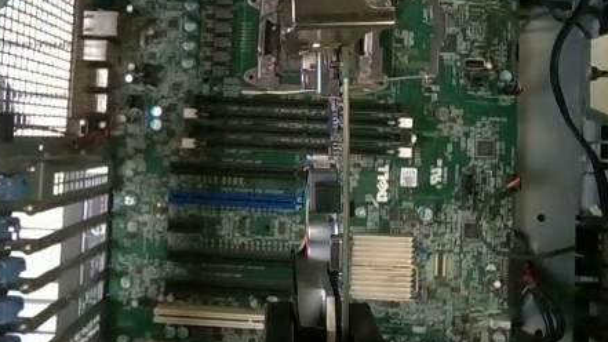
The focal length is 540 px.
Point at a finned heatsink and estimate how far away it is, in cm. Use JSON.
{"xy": [377, 269], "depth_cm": 37.7}
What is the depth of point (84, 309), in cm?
35.3
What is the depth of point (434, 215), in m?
0.383
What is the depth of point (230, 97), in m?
0.389
